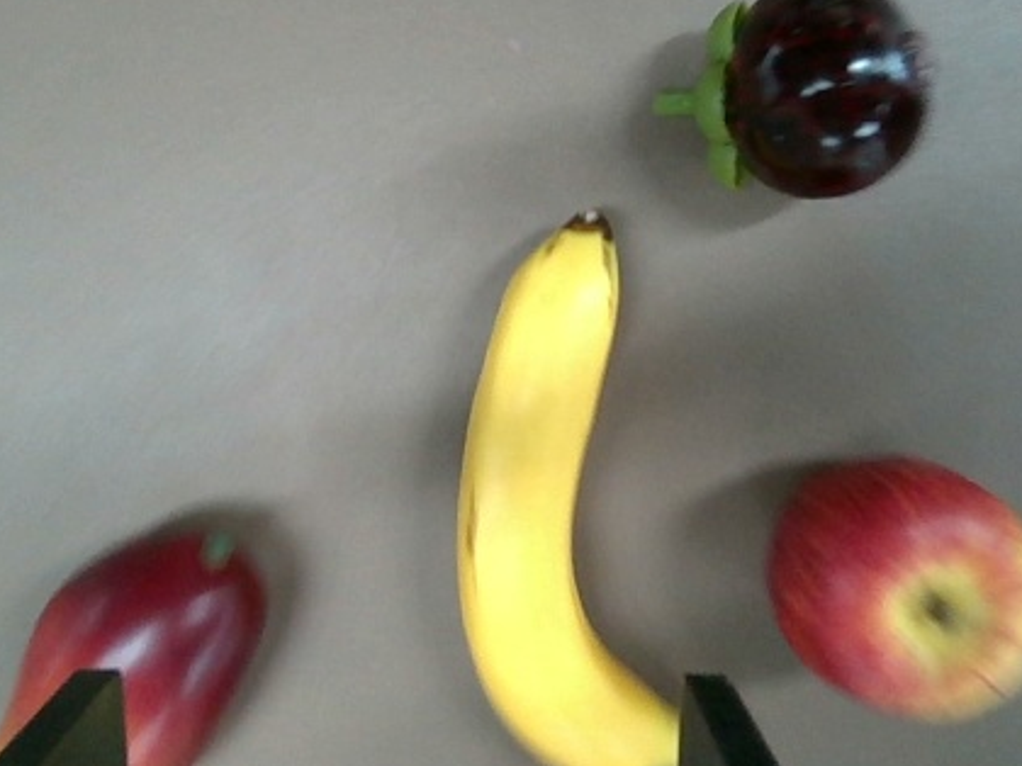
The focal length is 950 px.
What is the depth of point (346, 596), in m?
0.33
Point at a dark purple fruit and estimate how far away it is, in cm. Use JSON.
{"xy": [823, 81], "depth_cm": 24.9}
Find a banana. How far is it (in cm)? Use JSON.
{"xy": [541, 504], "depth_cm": 28.2}
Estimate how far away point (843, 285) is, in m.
0.31
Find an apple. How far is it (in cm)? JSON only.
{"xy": [908, 582], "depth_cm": 25.5}
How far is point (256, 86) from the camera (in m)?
0.31
